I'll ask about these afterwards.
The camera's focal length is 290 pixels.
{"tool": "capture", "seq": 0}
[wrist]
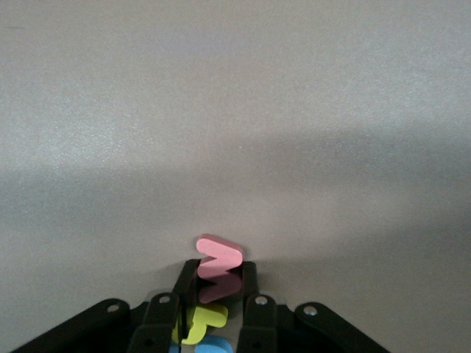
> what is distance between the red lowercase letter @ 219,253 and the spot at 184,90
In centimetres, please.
~8.6 centimeters
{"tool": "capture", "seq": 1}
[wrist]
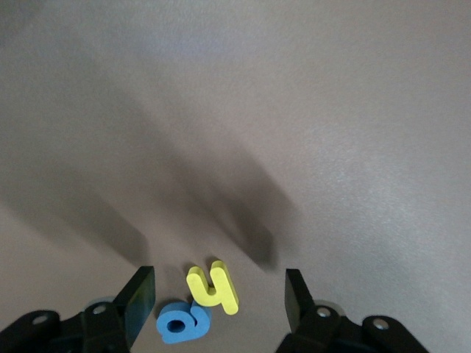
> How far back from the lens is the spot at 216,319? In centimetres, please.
~17.9 centimeters
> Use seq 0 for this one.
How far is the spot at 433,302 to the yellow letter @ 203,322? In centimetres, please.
~12.6 centimeters
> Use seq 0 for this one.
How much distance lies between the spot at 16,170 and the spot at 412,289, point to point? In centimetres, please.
~22.4 centimeters
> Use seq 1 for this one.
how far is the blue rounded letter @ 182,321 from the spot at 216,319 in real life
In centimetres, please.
~2.1 centimeters
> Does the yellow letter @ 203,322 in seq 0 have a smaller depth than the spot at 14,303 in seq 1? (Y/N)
Y
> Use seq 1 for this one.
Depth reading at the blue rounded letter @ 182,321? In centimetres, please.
~18.0 centimeters
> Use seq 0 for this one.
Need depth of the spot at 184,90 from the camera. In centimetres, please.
~14.4 centimeters
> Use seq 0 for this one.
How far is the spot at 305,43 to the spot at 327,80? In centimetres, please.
~2.1 centimeters
